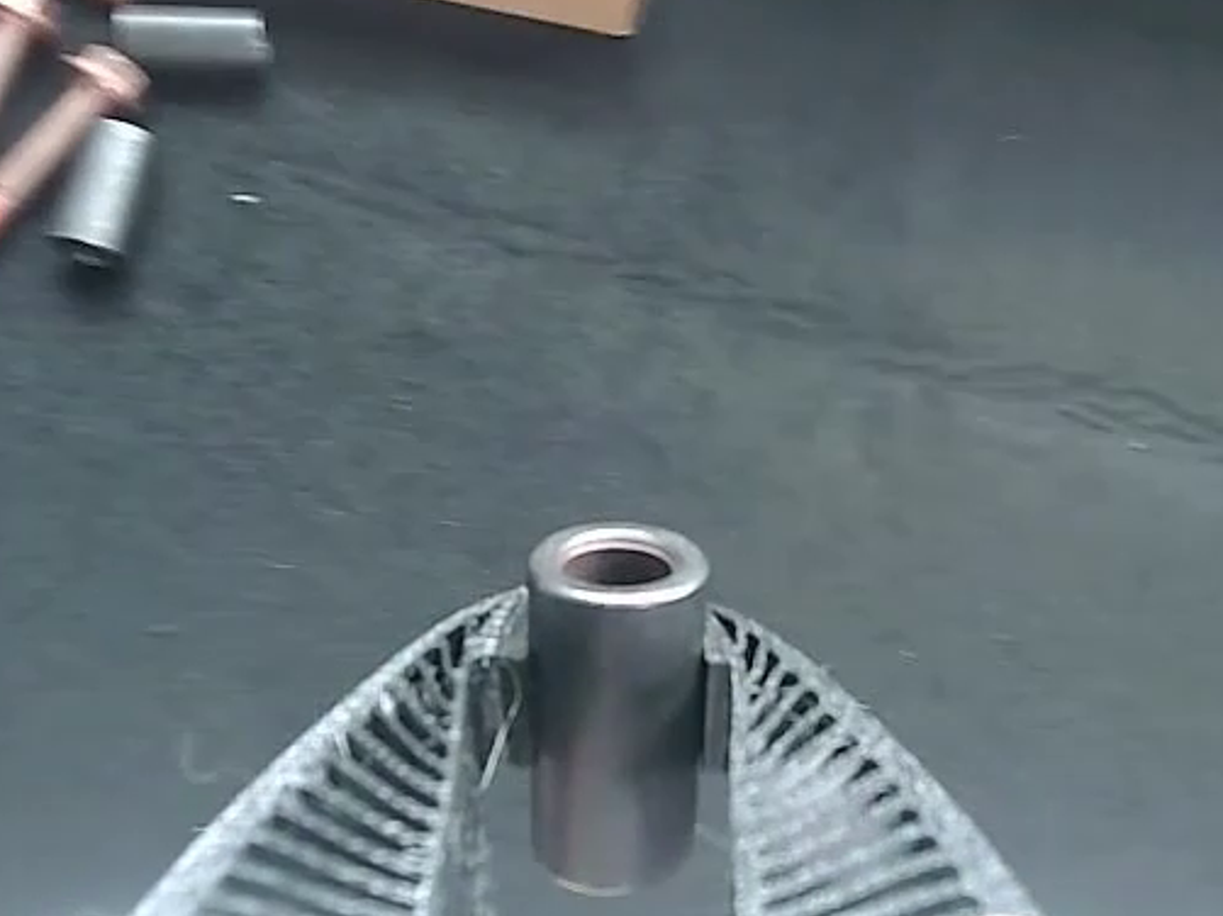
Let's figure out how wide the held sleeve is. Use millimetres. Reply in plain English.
The held sleeve has a width of 21 mm.
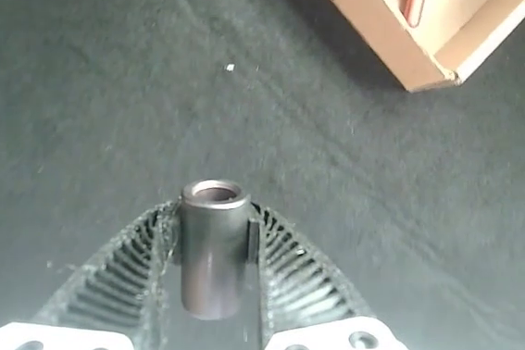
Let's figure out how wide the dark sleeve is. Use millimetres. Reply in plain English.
The dark sleeve has a width of 20 mm.
